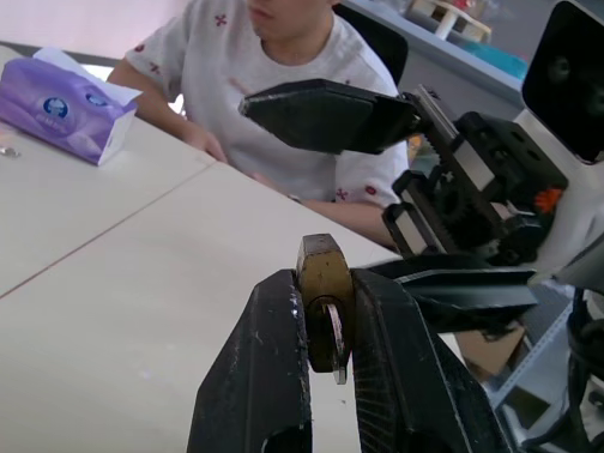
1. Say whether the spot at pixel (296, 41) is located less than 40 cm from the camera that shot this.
No.
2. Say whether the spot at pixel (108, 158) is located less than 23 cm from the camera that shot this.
No.
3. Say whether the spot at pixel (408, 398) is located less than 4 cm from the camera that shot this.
No.
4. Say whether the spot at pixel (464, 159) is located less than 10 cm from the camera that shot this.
No.
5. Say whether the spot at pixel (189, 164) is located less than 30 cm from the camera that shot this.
No.
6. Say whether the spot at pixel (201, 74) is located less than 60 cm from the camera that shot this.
No.
